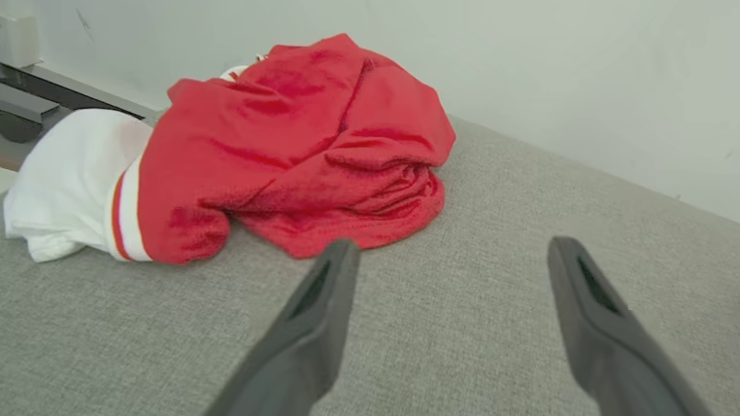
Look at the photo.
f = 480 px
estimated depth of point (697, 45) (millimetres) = 585
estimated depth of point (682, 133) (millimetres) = 644
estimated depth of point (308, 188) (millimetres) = 246
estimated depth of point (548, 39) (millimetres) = 646
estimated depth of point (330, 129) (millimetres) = 276
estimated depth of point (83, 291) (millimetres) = 222
